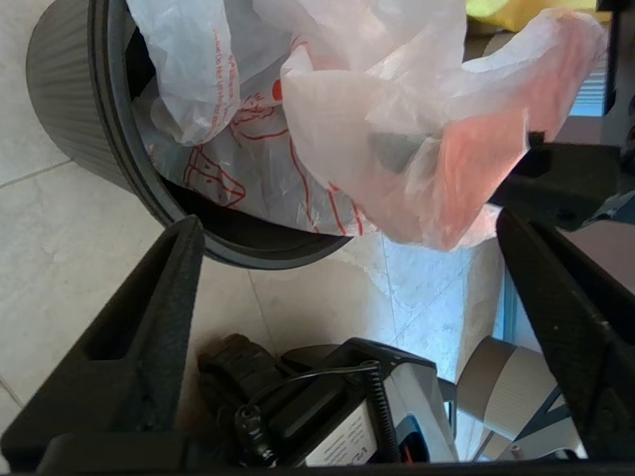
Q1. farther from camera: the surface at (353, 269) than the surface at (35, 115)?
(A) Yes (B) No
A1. A

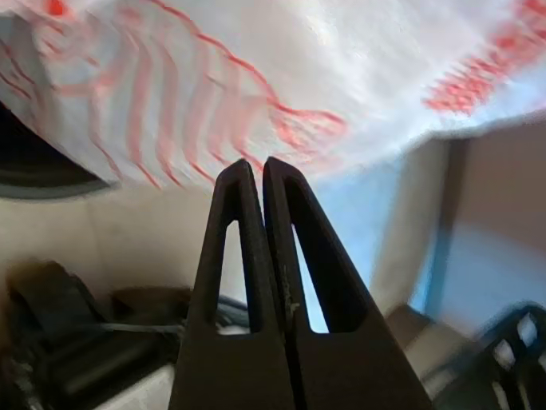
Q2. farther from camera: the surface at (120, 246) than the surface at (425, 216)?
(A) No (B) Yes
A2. A

